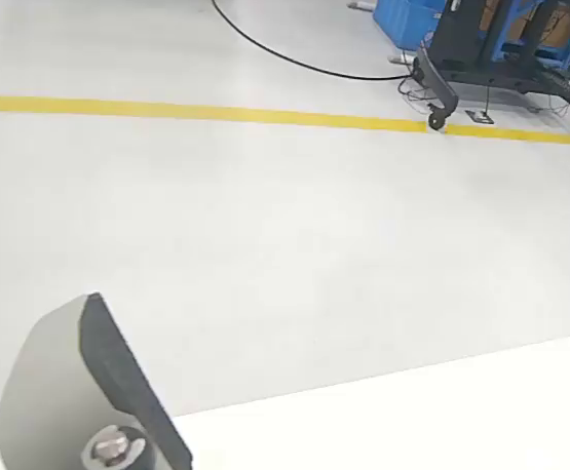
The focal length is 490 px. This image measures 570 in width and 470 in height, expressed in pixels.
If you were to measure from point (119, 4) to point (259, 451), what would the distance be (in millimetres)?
2463

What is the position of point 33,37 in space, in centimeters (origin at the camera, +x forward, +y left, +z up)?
(202.9, 87.0, 68.6)

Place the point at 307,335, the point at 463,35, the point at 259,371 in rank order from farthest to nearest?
the point at 463,35 > the point at 307,335 > the point at 259,371

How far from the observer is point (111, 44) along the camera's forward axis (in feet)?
6.92

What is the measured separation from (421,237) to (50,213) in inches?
39.54

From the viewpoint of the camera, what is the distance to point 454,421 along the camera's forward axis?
35.5cm

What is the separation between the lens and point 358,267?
1.38m

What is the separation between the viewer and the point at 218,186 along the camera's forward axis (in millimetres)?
1557

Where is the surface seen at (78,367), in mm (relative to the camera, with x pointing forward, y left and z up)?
(99, 38, -25)

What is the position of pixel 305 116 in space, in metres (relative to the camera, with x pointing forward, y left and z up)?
(1.989, -0.084, 0.449)

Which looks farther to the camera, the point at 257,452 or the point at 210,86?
the point at 210,86

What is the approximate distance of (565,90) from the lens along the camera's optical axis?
7.801 feet

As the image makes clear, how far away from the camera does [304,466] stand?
1.030ft

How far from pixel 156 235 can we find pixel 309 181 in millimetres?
530

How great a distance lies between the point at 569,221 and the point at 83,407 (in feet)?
6.59

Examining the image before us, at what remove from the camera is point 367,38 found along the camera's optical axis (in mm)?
2801

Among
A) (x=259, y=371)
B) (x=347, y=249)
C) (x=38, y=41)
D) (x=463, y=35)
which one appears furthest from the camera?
(x=463, y=35)

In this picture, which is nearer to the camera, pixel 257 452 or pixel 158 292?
pixel 257 452

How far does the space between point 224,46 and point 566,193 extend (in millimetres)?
1586

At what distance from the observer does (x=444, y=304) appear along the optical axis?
131.9 cm

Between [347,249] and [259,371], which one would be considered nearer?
[259,371]

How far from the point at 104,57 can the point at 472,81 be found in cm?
154.7

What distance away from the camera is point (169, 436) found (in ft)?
0.34
